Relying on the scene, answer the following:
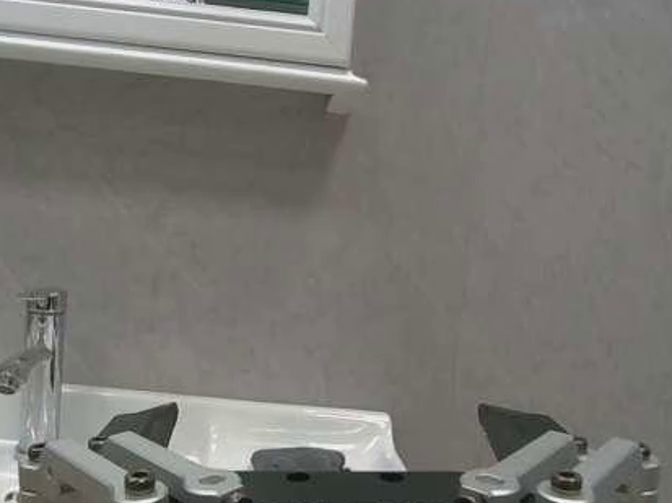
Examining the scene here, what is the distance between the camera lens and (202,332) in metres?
0.752

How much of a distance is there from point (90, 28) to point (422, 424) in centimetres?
58.7

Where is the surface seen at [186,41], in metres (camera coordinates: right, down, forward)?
(-0.153, -0.215, 0.642)

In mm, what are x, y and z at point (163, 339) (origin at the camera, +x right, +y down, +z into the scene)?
(-208, 106, 747)

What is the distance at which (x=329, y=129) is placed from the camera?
2.521 feet

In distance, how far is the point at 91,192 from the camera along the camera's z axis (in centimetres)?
73.7

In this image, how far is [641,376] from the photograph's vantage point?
81.2 centimetres

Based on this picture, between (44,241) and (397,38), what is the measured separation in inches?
19.26

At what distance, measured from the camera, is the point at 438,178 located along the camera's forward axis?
0.784m

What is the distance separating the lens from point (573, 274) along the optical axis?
803 millimetres

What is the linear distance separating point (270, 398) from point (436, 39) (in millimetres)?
480

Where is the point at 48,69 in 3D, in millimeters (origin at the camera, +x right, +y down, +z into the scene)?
(-340, -216, 730)

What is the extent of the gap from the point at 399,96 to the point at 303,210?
18.1 centimetres

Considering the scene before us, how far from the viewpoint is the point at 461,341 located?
789mm

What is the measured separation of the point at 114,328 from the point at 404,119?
0.431 m

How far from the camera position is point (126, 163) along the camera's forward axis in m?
0.741

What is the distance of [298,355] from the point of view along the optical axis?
0.767 meters

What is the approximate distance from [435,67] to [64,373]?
1.908 feet
